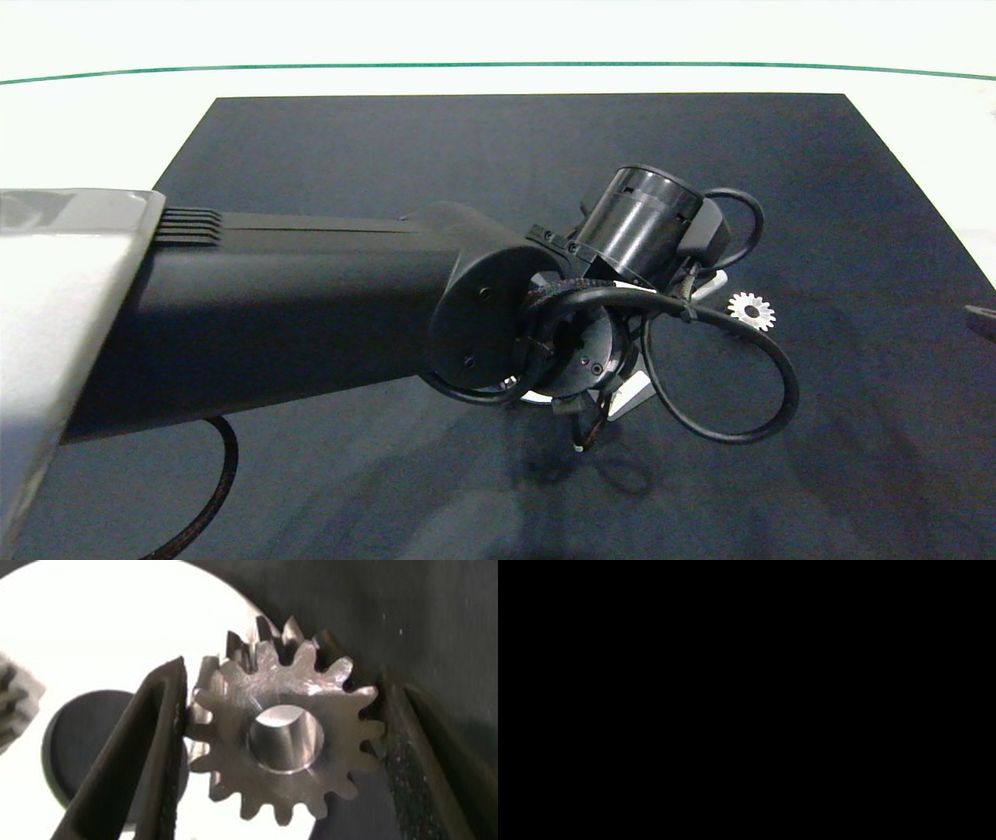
Q: How far back from the lens is the point at (90,811)? I need it in inches. Return JSON.
A: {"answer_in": 3}
Q: Next, the distance between the point at (90,811) and the point at (451,800). I need it in inches. Return JSON.
A: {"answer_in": 2}
Q: please estimate depth for the smaller gear at pixel (284,739)
I need it in inches. Return JSON.
A: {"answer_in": 5}
